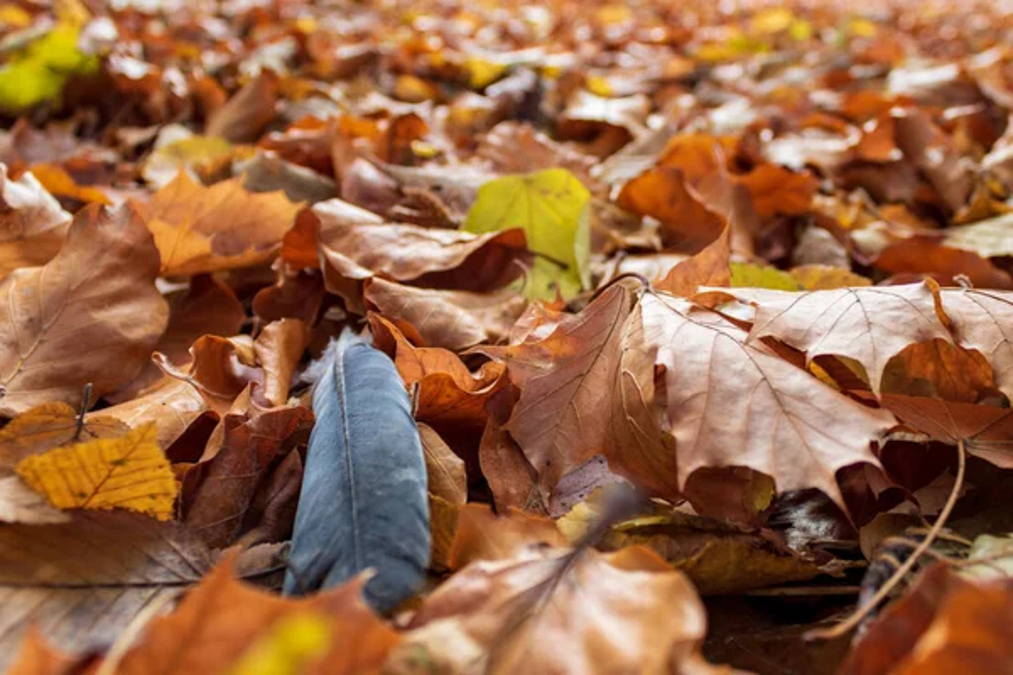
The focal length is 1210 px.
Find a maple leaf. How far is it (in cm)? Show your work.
Pixel: (762, 402)
Edge pixels: (630, 331), (877, 463)
Apparent span = sqrt((877 - 630)^2 + (463 - 331)^2) = 280 px
True span ≈ 11.8 cm
Distance from the camera = focal length * true span / apparent span = 1210 * 11.8 / 280 = 51.0 cm
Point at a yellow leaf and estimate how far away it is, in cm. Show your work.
Pixel: (107, 475)
Edge pixels: (17, 473), (173, 476)
Apparent span = sqrt((173 - 17)^2 + (476 - 473)^2) = 156 px
True span ≈ 6.3 cm
Distance from the camera = focal length * true span / apparent span = 1210 * 6.3 / 156 = 48.9 cm
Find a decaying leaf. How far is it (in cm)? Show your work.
Pixel: (216, 225)
Edge pixels: (149, 226), (294, 221)
Apparent span = sqrt((294 - 149)^2 + (226 - 221)^2) = 145 px
True span ≈ 9.2 cm
Distance from the camera = focal length * true span / apparent span = 1210 * 9.2 / 145 = 76.8 cm
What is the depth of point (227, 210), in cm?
76.6
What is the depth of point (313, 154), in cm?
94.0
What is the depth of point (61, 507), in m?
0.490
